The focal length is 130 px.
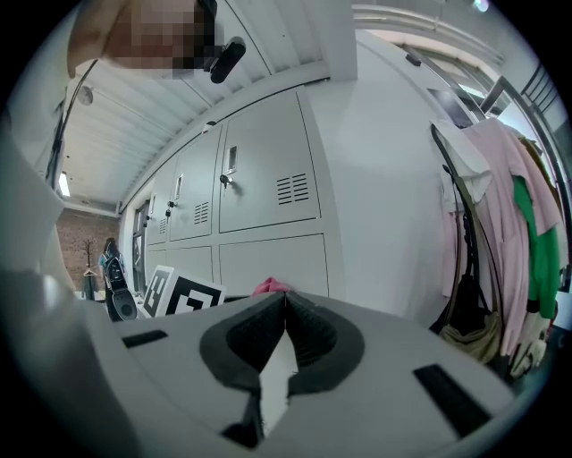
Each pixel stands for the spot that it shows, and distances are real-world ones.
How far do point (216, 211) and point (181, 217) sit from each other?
7.49 inches

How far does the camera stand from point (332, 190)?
0.255m

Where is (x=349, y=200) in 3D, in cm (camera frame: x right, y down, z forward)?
(33.9, -13.7, 65.9)

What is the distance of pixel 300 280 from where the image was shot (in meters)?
0.253

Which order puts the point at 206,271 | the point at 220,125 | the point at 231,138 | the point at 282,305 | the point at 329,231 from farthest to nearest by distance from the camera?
the point at 220,125 → the point at 231,138 → the point at 206,271 → the point at 329,231 → the point at 282,305

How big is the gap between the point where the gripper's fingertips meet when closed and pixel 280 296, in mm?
10

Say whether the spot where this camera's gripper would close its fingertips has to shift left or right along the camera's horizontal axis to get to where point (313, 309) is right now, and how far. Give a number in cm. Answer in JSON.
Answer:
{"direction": "right", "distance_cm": 2.4}

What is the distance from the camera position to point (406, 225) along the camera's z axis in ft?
1.786

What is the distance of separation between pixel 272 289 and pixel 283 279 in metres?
0.039

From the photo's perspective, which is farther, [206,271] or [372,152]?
[372,152]

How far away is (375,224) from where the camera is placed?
59.9 cm

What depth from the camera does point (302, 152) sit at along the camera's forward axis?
0.949ft

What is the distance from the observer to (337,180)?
27.36 inches

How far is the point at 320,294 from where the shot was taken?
0.776 feet

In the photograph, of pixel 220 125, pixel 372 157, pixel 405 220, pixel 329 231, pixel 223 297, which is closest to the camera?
pixel 223 297

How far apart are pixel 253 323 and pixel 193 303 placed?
0.299 ft

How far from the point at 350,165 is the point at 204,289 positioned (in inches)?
32.52

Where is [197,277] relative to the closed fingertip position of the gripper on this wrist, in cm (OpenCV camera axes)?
(-8.7, 0.2, 1.9)

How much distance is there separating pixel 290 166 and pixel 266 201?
97 millimetres

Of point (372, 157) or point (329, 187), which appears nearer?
point (329, 187)

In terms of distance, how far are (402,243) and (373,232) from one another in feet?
0.546

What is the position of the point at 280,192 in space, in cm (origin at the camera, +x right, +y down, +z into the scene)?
(-1.1, -7.6, 29.4)

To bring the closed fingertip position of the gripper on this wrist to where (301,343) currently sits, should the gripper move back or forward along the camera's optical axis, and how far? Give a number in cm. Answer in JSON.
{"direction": "back", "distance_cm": 2.6}

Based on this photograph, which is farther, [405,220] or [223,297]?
[405,220]

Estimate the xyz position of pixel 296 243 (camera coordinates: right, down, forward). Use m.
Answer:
(0.022, 0.033, 0.266)

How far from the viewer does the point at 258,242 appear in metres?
0.295

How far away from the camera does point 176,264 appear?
1.308ft
